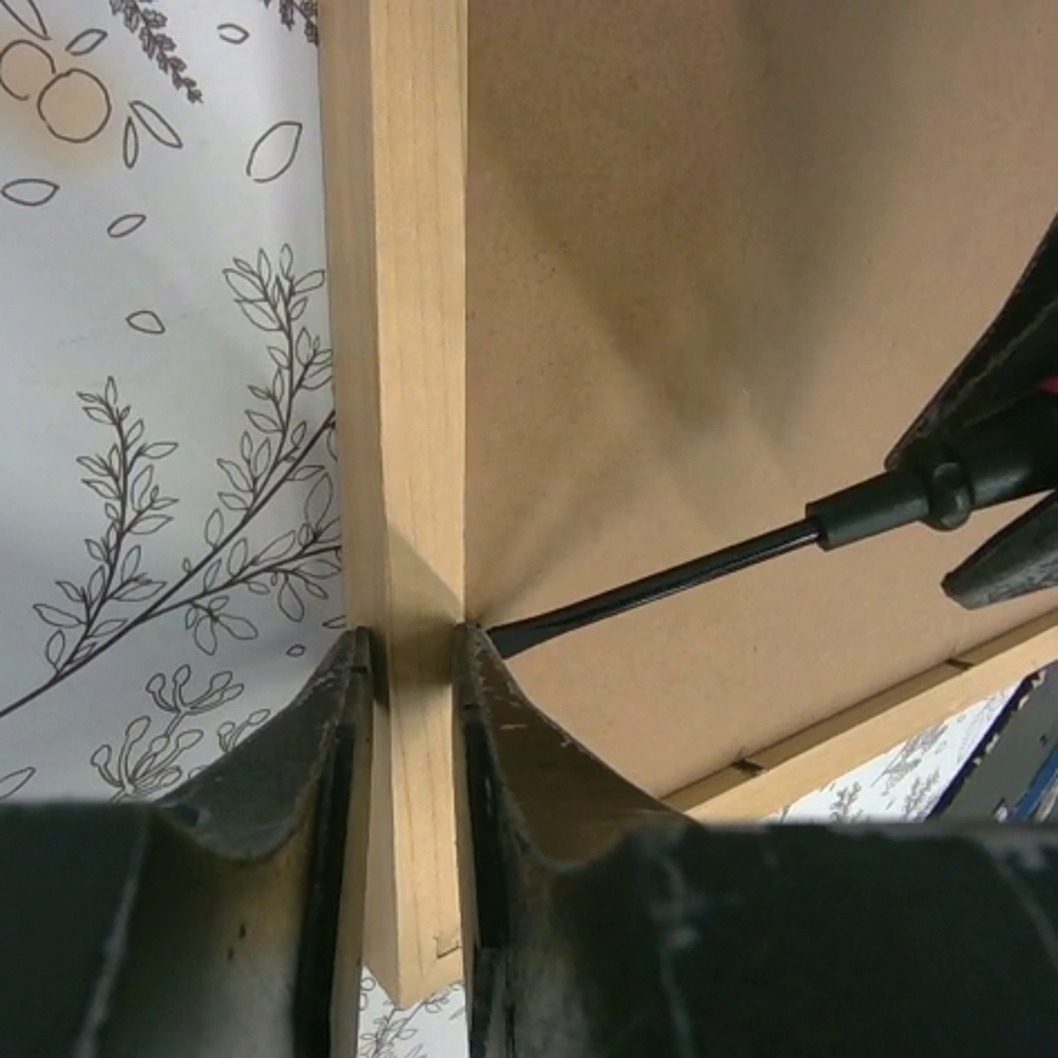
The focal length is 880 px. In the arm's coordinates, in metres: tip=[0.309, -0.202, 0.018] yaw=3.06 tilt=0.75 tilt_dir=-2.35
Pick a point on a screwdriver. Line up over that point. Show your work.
Screwdriver: at (1030, 446)
Spot straight below the gripper: (413, 655)
Offset right in the image: about 0.082 m
Offset up in the image: about 0.037 m
Image right, in the arm's axes = (cos(yaw), sin(yaw)) = (cos(3.06), sin(3.06)) = (-0.997, 0.082)
Image up, in the arm's axes = (-sin(yaw), cos(yaw)) = (-0.082, -0.997)
Move = offset right * image right + offset up * image up = 0.082 * (-0.997, 0.082) + 0.037 * (-0.082, -0.997) = (-0.085, -0.030) m
Target = tip + move = (0.309, -0.202) + (-0.085, -0.030) = (0.224, -0.232) m
Length of the move = sqrt((-0.085)^2 + (-0.030)^2) = 0.090 m
Lined up before moving (within 0.02 m)? 0.090 >= 0.02, so no
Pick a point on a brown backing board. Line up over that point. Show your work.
Brown backing board: at (752, 218)
Spot straight below the gripper: (413, 655)
Offset right in the image: about 0.077 m
Offset up in the image: about 0.073 m
Image right, in the arm's axes = (cos(yaw), sin(yaw)) = (cos(3.06), sin(3.06)) = (-0.997, 0.082)
Image up, in the arm's axes = (-sin(yaw), cos(yaw)) = (-0.082, -0.997)
Move = offset right * image right + offset up * image up = 0.077 * (-0.997, 0.082) + 0.073 * (-0.082, -0.997) = (-0.083, -0.066) m
Target = tip + move = (0.309, -0.202) + (-0.083, -0.066) = (0.226, -0.268) m
Length of the move = sqrt((-0.083)^2 + (-0.066)^2) = 0.106 m
Lined up before moving (within 0.02 m)? 0.106 >= 0.02, so no
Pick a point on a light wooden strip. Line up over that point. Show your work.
Light wooden strip: at (394, 68)
Spot straight below the gripper: (413, 655)
Offset right in the image: about -0.005 m
Offset up in the image: about 0.089 m
Image right, in the arm's axes = (cos(yaw), sin(yaw)) = (cos(3.06), sin(3.06)) = (-0.997, 0.082)
Image up, in the arm's axes = (-sin(yaw), cos(yaw)) = (-0.082, -0.997)
Move = offset right * image right + offset up * image up = -0.005 * (-0.997, 0.082) + 0.089 * (-0.082, -0.997) = (-0.002, -0.089) m
Target = tip + move = (0.309, -0.202) + (-0.002, -0.089) = (0.307, -0.291) m
Length of the move = sqrt((-0.002)^2 + (-0.089)^2) = 0.089 m
Lined up before moving (within 0.02 m)? 0.089 >= 0.02, so no
